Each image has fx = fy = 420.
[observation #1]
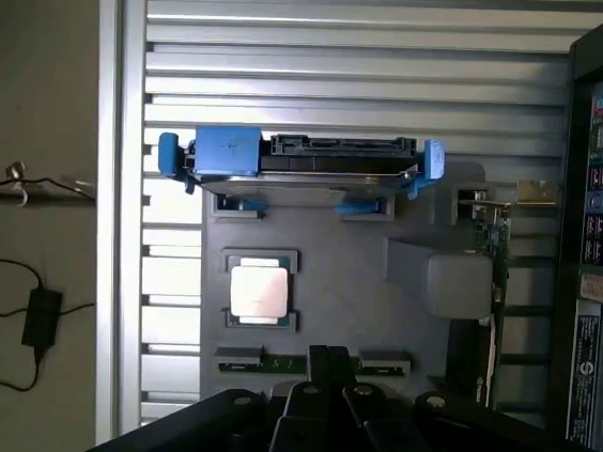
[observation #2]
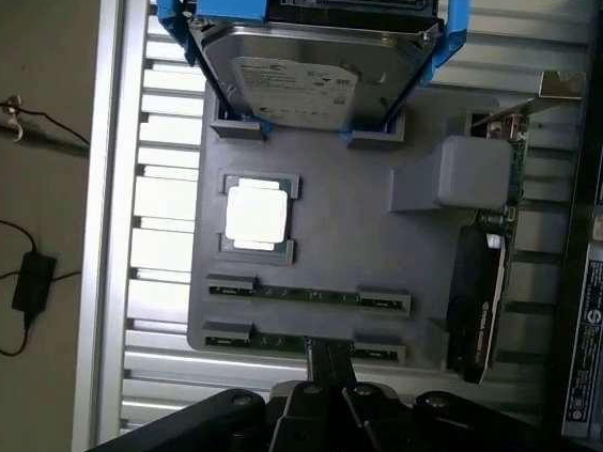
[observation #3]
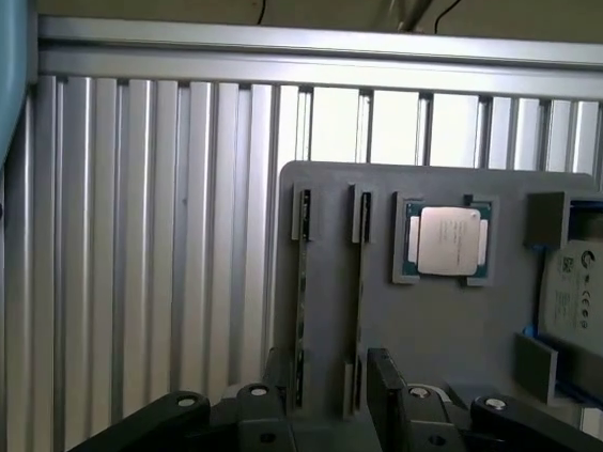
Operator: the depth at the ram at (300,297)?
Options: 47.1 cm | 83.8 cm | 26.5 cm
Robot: 26.5 cm
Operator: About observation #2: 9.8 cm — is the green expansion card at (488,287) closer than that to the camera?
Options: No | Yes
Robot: No
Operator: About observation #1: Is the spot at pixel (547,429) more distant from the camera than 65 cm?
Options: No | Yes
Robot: No
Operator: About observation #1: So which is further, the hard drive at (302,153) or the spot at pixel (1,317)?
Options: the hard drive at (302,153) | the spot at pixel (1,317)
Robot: the spot at pixel (1,317)
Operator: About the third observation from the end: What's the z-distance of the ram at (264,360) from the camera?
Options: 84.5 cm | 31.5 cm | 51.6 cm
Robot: 31.5 cm
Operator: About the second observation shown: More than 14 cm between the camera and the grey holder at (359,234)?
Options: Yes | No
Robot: Yes
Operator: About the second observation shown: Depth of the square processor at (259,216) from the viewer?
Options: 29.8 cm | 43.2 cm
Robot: 29.8 cm
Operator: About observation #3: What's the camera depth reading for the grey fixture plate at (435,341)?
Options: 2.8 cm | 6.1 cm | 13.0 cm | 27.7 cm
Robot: 27.7 cm
